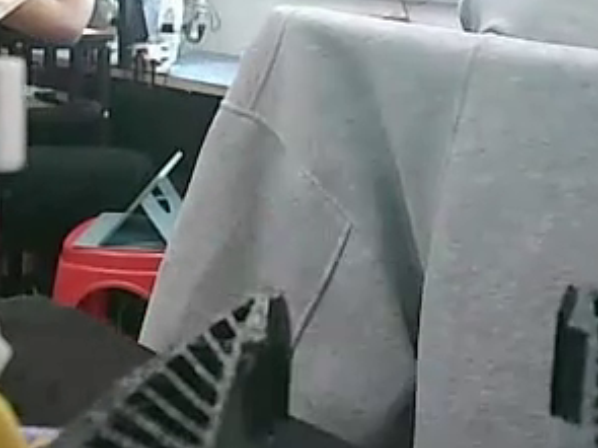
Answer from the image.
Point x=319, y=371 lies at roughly 0.566 m from the camera.
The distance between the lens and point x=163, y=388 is 0.110 m.
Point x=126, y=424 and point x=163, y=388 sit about 0.008 m from each other.
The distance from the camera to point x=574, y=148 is 0.463 m.
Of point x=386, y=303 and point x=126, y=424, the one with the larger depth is point x=386, y=303.
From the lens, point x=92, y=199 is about 1.695 m away.
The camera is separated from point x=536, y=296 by 0.487 m.
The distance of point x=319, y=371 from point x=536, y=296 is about 0.148 m.
